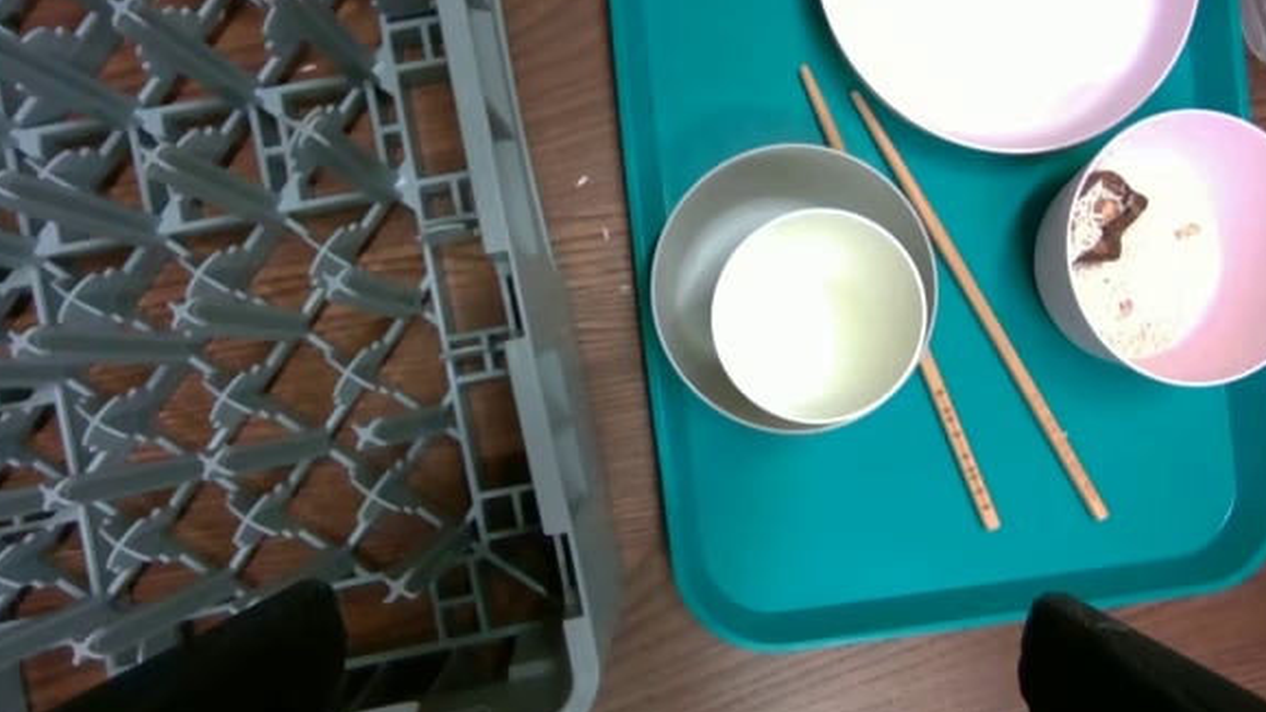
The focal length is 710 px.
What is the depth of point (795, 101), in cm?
34.0
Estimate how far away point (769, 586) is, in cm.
34.0
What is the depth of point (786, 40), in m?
0.340
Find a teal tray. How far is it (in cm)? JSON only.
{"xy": [830, 549], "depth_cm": 34.1}
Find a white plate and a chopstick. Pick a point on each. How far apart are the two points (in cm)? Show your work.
White plate: pixel (1016, 60), depth ≈ 34.3 cm
Chopstick: pixel (937, 389), depth ≈ 34.0 cm
Gap in the image plane ≈ 16.5 cm
Depth gap = 34.3 - 34.0 = 0.3 cm
Straight-line distance = √(gap in the image plane² + depth gap²) = √(16.5² + 0.3²) = 16.5 cm
